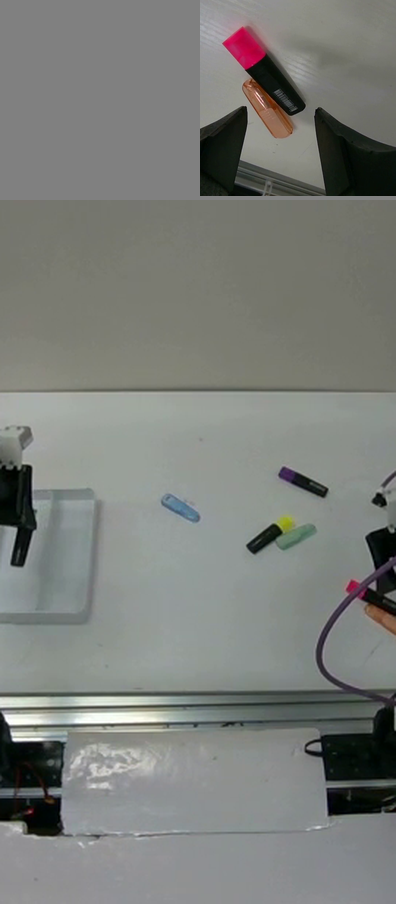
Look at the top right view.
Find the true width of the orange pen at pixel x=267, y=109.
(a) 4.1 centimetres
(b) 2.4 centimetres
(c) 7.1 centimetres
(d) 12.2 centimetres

b

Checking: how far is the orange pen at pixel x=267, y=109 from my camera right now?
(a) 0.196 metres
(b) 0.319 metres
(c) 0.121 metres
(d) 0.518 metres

a

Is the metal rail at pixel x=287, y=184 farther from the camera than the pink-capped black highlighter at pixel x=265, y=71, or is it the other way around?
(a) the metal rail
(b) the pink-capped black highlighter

a

